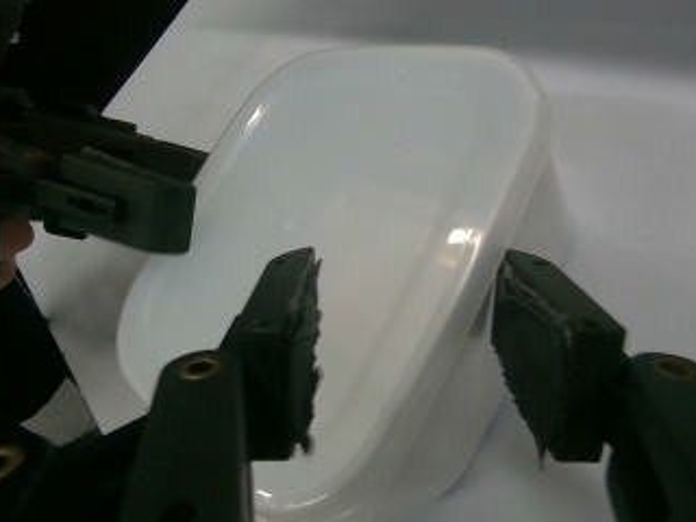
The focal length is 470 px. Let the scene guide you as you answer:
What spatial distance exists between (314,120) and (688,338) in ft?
0.405

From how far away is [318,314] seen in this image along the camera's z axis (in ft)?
0.334

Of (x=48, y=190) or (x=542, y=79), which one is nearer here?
(x=48, y=190)

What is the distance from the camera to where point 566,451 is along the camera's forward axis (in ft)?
0.241

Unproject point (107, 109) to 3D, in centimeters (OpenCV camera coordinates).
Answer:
(-20.6, -13.0, 41.2)

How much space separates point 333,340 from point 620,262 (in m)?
0.095

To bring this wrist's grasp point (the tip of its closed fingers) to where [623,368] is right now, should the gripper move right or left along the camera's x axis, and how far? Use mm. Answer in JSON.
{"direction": "right", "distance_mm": 28}

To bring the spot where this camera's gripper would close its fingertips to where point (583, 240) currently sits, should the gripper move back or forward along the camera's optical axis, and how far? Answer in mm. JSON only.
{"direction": "forward", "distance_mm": 39}

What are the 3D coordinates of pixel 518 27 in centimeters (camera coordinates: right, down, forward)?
(7.5, -10.2, 20.3)

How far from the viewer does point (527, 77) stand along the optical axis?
0.107 meters

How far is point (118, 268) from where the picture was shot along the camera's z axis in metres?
0.298

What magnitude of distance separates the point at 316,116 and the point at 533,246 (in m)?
0.076

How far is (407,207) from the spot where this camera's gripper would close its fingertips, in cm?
1.9

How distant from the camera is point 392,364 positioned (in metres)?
0.098

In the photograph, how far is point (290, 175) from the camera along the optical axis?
0.468ft

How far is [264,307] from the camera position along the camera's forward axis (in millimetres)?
76

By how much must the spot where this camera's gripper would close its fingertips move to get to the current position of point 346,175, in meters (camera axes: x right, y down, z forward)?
(-0.014, -0.030, 0.017)

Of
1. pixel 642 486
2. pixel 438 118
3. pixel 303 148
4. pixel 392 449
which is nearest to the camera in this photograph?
pixel 642 486

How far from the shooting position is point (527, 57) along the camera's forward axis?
0.194 metres

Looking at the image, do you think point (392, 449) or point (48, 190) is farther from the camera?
point (48, 190)

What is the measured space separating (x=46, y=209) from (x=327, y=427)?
11.3 centimetres

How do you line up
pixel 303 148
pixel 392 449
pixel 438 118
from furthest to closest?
1. pixel 303 148
2. pixel 438 118
3. pixel 392 449

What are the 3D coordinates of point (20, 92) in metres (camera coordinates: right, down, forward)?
(-0.133, -0.069, 0.197)

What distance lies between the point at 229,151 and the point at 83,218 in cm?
5.1

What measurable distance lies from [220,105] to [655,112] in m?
0.253

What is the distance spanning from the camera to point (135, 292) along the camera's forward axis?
0.520ft
